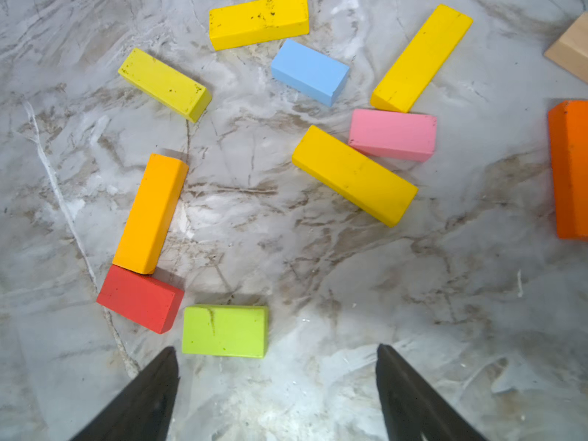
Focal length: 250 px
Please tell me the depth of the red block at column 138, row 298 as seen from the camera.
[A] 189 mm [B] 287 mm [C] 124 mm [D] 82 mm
A
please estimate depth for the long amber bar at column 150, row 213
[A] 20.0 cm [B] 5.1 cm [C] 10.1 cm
A
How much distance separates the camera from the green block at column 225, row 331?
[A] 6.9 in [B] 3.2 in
A
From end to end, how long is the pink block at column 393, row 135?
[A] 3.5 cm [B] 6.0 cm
B
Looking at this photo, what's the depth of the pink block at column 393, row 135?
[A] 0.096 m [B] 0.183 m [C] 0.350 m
B
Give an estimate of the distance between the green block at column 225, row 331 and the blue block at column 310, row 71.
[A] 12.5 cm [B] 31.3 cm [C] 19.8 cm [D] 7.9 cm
C
